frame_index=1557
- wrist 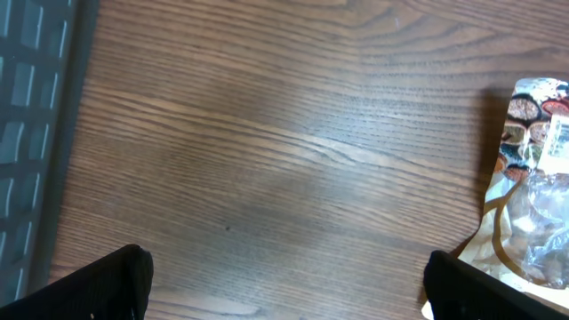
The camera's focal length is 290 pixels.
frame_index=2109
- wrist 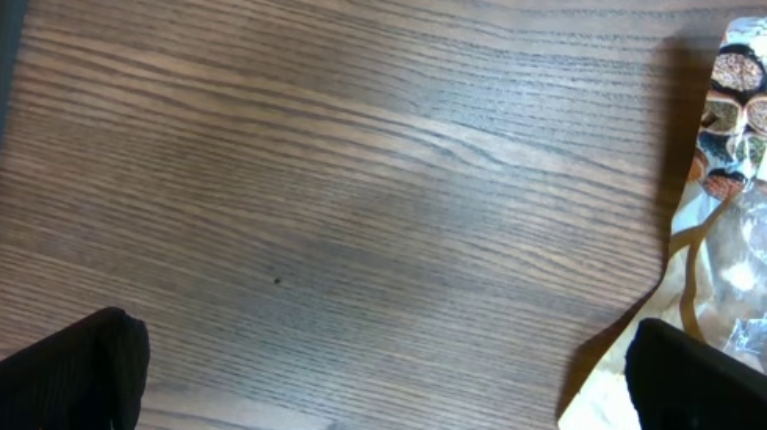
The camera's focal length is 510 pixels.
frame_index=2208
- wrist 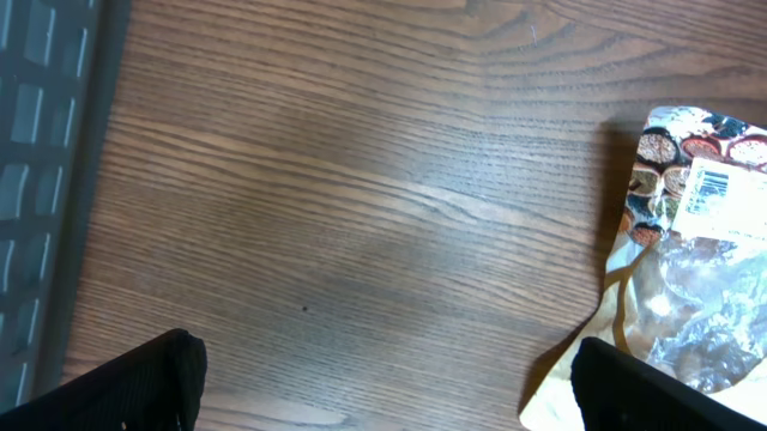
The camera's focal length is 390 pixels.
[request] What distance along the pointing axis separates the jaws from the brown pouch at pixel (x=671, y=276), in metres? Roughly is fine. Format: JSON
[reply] {"value_m": 0.12}
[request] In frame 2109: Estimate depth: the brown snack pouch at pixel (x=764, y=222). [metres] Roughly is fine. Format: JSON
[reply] {"value_m": 0.22}
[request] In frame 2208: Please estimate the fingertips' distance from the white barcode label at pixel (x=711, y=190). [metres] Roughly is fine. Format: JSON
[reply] {"value_m": 0.22}
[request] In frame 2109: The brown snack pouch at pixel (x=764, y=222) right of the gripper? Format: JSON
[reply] {"value": true}
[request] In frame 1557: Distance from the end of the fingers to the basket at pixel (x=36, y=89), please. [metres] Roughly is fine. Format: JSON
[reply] {"value_m": 0.23}
